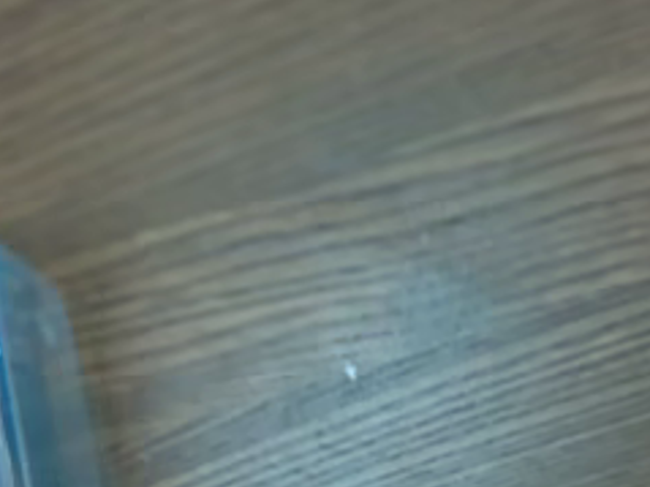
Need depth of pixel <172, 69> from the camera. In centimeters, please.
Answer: 35.0
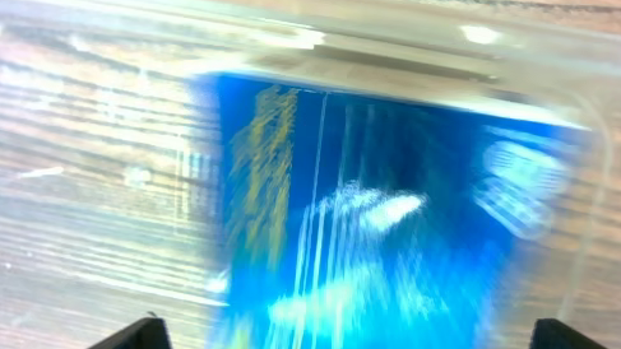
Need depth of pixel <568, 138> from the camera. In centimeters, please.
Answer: 15.5
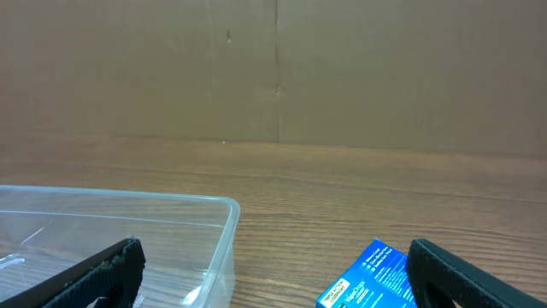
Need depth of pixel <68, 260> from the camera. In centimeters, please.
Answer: 33.9
